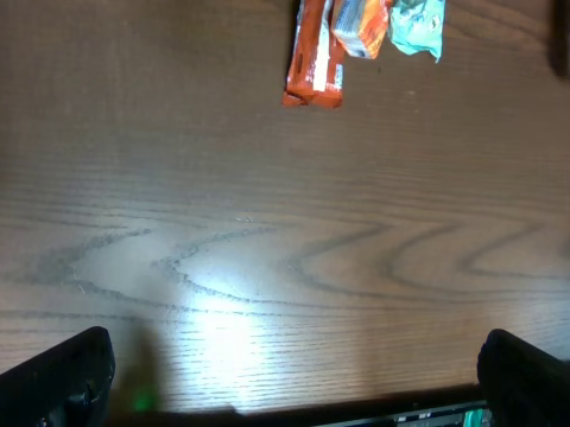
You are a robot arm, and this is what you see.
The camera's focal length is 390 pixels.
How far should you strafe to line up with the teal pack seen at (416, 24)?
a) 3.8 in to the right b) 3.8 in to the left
a
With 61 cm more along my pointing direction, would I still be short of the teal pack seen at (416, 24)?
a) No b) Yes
a
